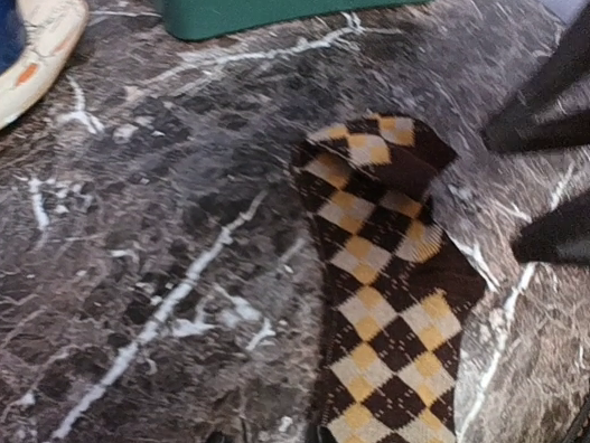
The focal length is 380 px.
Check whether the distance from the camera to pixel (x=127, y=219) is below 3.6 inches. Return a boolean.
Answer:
false
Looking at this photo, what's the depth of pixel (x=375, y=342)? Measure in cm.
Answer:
18.5 centimeters
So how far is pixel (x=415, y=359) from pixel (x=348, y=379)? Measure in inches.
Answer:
1.5 inches
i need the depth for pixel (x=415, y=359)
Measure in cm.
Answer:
18.3 centimeters
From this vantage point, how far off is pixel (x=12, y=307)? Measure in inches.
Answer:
6.5 inches
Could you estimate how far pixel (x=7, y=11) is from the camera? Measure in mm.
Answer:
191 millimeters
